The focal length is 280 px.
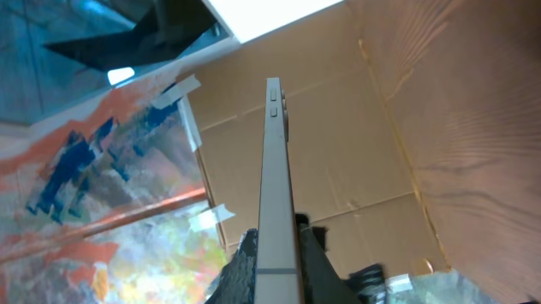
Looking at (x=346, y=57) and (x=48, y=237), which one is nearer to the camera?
(x=346, y=57)

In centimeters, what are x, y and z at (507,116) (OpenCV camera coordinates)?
(25.9, -3.8, 30.2)

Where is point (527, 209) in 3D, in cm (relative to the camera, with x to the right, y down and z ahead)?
(30.0, 6.7, 32.3)

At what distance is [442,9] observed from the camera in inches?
13.81

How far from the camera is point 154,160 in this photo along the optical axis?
37.42 inches

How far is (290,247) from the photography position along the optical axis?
0.074m

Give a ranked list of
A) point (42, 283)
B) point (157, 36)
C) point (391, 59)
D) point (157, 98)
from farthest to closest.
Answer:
point (42, 283) → point (157, 98) → point (157, 36) → point (391, 59)

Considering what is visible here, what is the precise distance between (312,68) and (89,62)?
0.761 meters

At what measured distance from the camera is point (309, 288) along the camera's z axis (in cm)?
6.1

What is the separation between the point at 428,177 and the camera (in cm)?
63.6

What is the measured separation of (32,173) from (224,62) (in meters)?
0.899

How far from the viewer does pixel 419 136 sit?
599 millimetres

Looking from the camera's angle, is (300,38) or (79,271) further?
(79,271)

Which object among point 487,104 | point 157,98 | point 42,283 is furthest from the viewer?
point 42,283

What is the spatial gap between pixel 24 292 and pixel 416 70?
4.947ft

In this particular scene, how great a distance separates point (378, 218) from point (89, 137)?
103.9 cm

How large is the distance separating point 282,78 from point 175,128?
39.6 centimetres

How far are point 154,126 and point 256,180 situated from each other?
0.409 metres

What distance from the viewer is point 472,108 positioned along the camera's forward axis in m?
0.361

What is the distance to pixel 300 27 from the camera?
840 millimetres

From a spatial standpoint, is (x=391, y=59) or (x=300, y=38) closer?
(x=391, y=59)

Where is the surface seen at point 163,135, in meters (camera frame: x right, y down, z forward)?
(-0.363, -0.056, 0.942)

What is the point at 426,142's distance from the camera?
570 millimetres
